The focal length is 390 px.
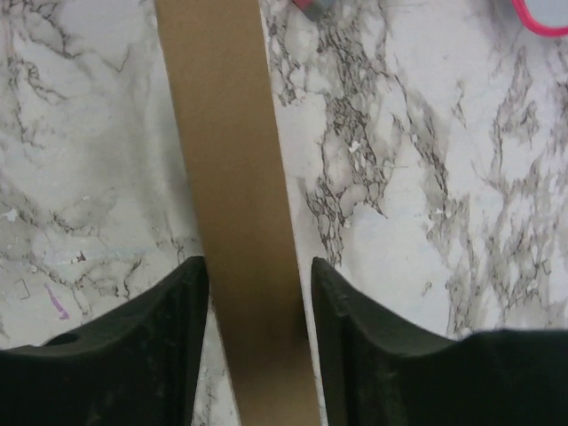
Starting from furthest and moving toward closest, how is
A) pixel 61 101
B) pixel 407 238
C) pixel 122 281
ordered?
pixel 407 238 > pixel 122 281 > pixel 61 101

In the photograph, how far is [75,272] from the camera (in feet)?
0.78

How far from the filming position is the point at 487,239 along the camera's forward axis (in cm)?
31.1

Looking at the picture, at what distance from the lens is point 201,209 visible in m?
0.12

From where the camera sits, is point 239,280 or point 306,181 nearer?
point 239,280

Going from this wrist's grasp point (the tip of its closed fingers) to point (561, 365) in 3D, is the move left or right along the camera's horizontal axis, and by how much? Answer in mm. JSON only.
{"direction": "right", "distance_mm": 32}

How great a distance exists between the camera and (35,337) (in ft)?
0.78

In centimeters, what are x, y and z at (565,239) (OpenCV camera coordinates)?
(24.0, 2.2, 33.2)

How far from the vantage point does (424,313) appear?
308 millimetres

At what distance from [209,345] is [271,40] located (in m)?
0.21

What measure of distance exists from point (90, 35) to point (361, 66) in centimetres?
17.1

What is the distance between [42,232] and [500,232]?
0.33m

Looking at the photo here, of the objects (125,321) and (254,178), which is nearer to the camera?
(125,321)

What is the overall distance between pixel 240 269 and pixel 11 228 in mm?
181

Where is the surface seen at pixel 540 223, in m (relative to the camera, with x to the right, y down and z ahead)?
(0.213, 0.008, 0.322)

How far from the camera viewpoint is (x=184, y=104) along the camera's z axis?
0.364 ft

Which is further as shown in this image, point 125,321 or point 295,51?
point 295,51

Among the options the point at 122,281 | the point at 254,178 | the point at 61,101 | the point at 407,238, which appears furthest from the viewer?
the point at 407,238

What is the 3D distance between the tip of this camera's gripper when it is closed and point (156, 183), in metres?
0.12

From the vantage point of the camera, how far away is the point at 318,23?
0.822ft

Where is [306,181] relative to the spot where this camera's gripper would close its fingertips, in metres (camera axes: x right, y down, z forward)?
(0.025, -0.041, 0.117)

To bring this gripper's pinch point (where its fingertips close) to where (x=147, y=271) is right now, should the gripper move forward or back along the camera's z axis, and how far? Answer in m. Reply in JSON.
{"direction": "forward", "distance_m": 0.100}

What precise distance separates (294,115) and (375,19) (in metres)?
0.09

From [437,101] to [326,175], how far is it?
0.10 metres

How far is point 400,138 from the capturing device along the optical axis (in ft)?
0.91

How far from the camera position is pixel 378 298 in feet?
0.97

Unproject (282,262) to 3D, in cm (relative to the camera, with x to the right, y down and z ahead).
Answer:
(0.0, 1.6, 12.7)
